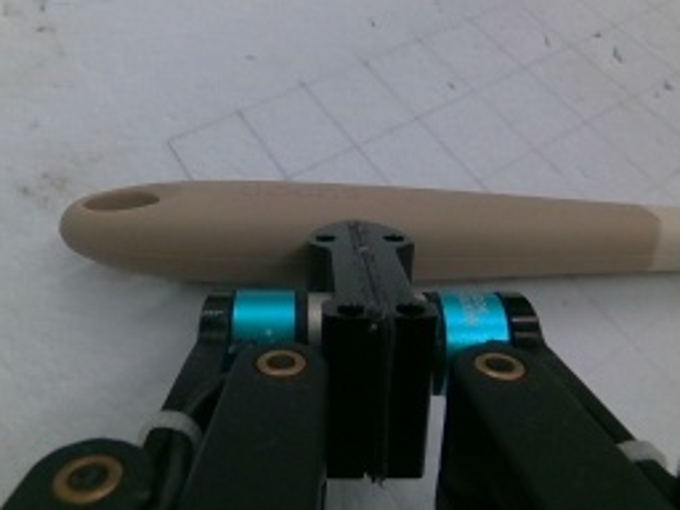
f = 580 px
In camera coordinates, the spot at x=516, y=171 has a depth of 144 mm.
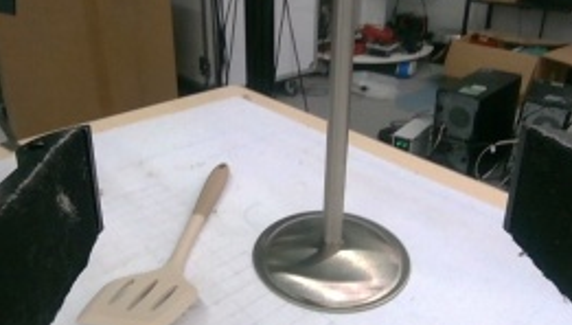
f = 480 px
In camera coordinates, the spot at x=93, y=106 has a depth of 2105 mm.
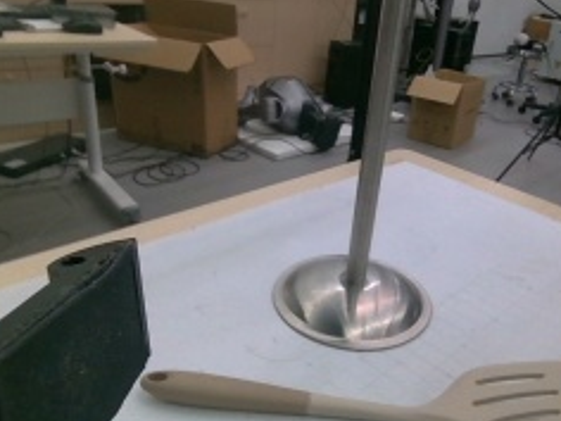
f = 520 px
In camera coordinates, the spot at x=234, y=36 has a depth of 2497 mm.
